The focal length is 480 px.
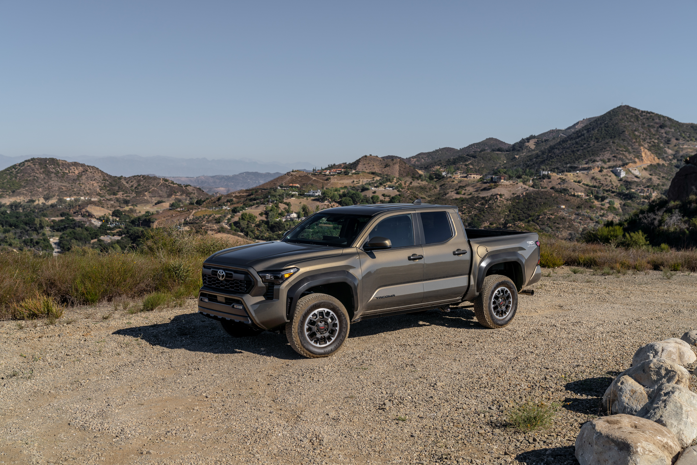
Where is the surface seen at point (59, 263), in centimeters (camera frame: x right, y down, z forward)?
(-616, 66, 1017)

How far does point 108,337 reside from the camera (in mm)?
7336

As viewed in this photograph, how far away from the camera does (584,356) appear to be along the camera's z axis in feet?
20.8

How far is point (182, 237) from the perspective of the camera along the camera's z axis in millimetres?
13516

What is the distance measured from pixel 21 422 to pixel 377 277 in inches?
167

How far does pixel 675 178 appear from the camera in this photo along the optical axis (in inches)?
1521

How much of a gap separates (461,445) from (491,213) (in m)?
61.2

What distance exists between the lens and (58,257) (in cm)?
1088

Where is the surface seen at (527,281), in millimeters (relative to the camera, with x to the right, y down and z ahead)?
(3152, 867, 8398)

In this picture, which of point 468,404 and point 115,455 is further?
point 468,404

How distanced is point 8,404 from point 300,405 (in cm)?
305

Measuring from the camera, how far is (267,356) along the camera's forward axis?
6555mm

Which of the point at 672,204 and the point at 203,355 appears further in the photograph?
the point at 672,204

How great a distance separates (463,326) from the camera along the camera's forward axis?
8117 mm

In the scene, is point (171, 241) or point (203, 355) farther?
point (171, 241)

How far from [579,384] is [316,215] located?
173 inches

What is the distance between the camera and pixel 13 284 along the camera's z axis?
28.8 feet

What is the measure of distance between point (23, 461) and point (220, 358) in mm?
2821

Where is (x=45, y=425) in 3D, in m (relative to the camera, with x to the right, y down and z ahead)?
(-2.84, 1.81, 4.48)

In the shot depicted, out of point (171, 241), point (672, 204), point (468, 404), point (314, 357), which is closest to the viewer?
point (468, 404)

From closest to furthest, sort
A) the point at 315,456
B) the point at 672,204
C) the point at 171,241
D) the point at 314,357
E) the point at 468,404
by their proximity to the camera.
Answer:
the point at 315,456 < the point at 468,404 < the point at 314,357 < the point at 171,241 < the point at 672,204

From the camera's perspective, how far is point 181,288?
10312 millimetres

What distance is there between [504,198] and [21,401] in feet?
242
